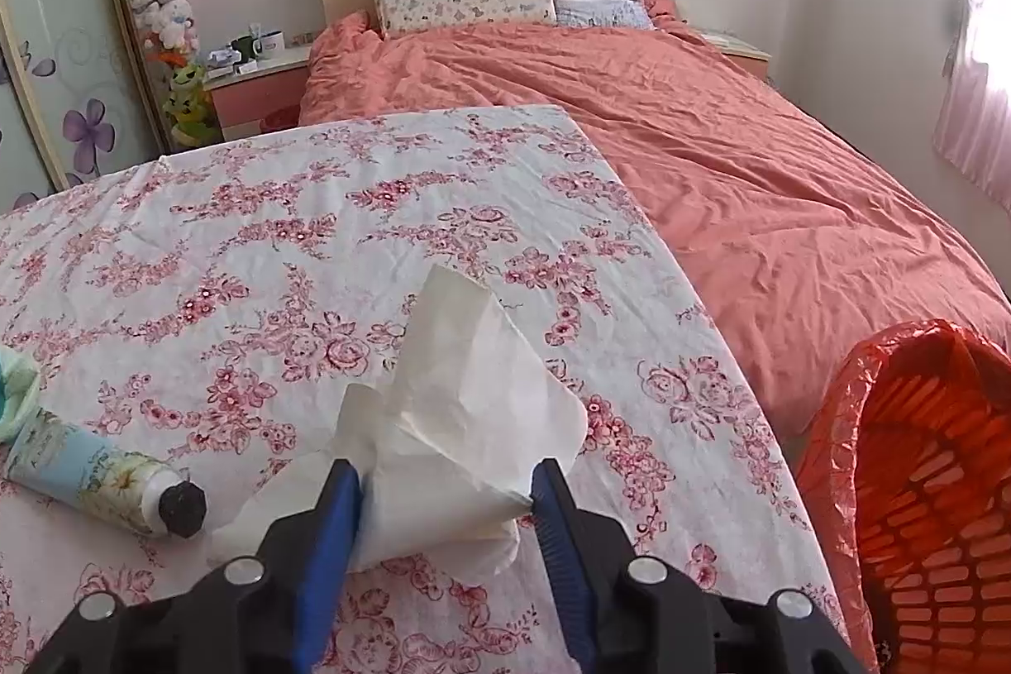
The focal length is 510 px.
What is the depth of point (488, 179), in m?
0.28
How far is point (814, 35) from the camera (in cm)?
183.2
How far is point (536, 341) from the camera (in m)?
0.19
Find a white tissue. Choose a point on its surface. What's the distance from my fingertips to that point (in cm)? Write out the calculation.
Where the fingertips would meet: pixel (451, 496), depth ≈ 12.9 cm
White tissue: pixel (448, 448), depth ≈ 11.5 cm
Ahead = object depth - fingertip depth = 11.5 - 12.9 = -1.4 cm
Right of the fingertips ≈ -0.1 cm
Down from the fingertips ≈ -1.5 cm
Straight-line distance = √(ahead² + right² + down²) = √((-1.4)² + (-0.1)² + (-1.5)²) = 2.1 cm
